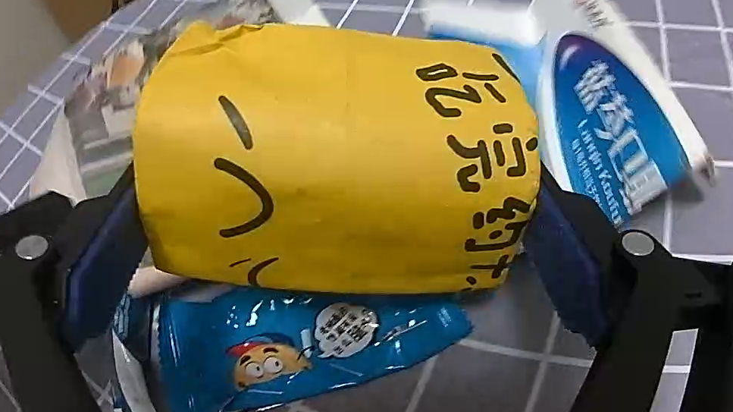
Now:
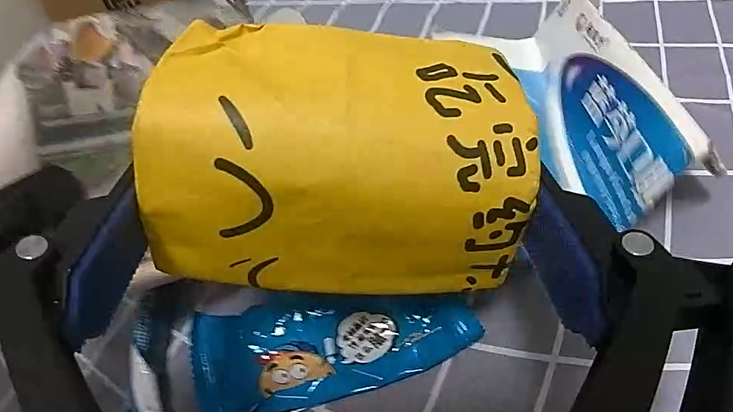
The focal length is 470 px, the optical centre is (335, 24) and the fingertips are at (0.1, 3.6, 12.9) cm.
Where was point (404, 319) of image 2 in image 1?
[389, 312]
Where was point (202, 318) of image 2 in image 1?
[171, 303]
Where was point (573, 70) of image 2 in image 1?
[568, 50]
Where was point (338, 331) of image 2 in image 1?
[316, 323]
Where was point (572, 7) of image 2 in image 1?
out of view
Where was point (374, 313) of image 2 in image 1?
[355, 305]
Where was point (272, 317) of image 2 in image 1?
[247, 306]
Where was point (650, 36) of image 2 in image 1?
[650, 15]
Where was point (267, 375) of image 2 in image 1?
[241, 367]
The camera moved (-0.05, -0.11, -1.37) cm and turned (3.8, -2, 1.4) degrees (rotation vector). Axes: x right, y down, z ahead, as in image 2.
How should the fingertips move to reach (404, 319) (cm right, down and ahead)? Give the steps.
Match in image 1: (389, 312)
Lens distortion: too large to triangulate
Estimated depth: about 13.2 cm
Right of the camera: about 2.3 cm
Down from the camera: about 9.8 cm
Offset = (right, down, depth) - fingertips = (2.3, 9.8, 13.2) - (0.1, 3.6, 12.9) = (2.2, 6.2, 0.3) cm
Between the fingers? no
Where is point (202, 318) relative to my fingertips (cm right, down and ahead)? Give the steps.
Match in image 1: (171, 303)
Lens distortion: large, but it mostly cancels out here
Without the rotation = (171, 303) rotated by (-3.8, 2, -1.4) degrees = (190, 347)
Disparity in y = 347 - 318 = 29 px
Pixels from centre = 347 - 24 = 323 px
Depth = (focal length * move down - pixels from centre * move ahead) / disparity = (470 * (-0.11) - 323 * (-1.37)) / 29 = (-51.7 - (-442.51)) / 29 = 390.81 / 29 = 13.5 cm
Right of the camera: about -4.6 cm
Down from the camera: about 10.2 cm
Offset = (right, down, depth) - fingertips = (-4.6, 10.2, 13.5) - (0.1, 3.6, 12.9) = (-4.7, 6.6, 0.6) cm
Between the fingers? no
